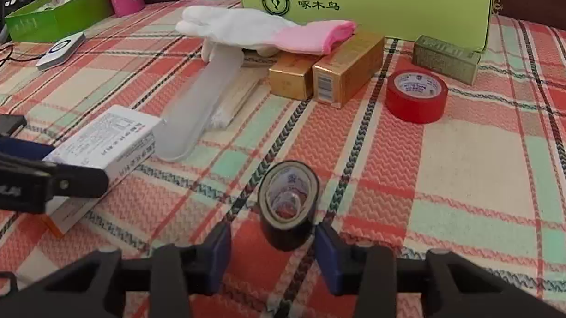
Query: For grasp planning: is the width of the black tape roll more than 1 cm? Answer in JSON.
Result: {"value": true}
Query: To get to the black tape roll, what vertical direction in the photo does the brown box located at (340, 73) need to move in? Answer in JSON.
Result: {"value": "down"}
